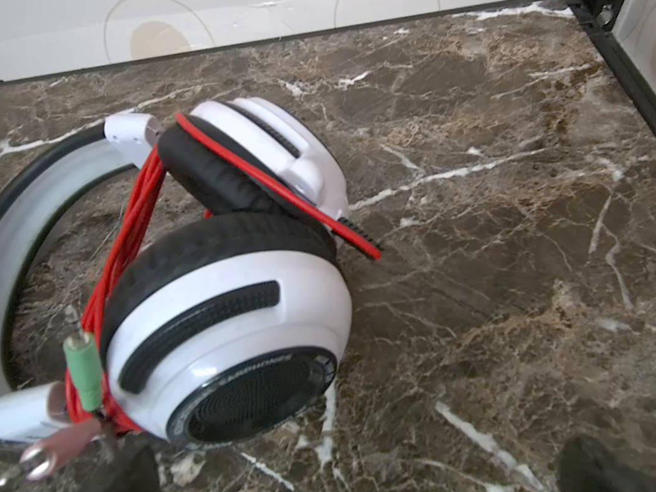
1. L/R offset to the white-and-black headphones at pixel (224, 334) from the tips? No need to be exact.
Best guess: 4 centimeters left.
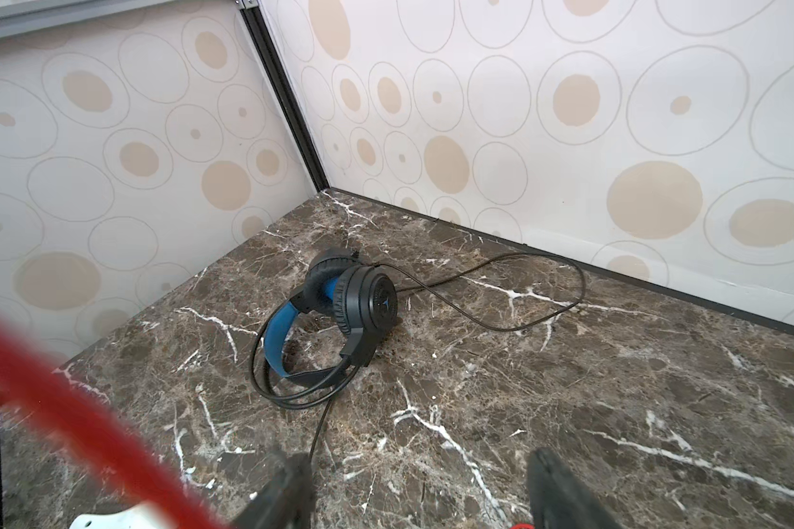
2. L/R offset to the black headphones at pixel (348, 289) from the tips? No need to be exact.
Best guess: 9 centimeters left.
